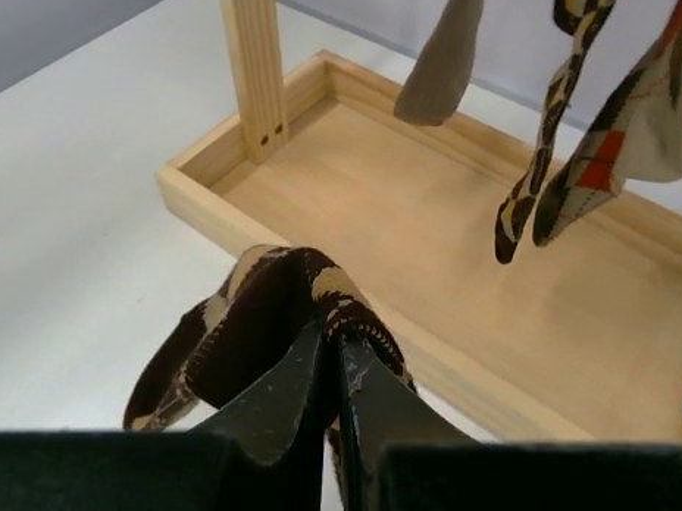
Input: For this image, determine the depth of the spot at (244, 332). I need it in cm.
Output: 15.1 cm
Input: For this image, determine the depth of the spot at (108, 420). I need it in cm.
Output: 42.3 cm
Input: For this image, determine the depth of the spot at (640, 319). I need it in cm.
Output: 46.5 cm
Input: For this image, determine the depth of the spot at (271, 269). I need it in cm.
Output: 15.4 cm
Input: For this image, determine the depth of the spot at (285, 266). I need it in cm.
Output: 15.4 cm
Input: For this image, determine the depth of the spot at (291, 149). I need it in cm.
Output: 59.0 cm
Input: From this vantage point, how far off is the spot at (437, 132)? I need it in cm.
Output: 56.9 cm
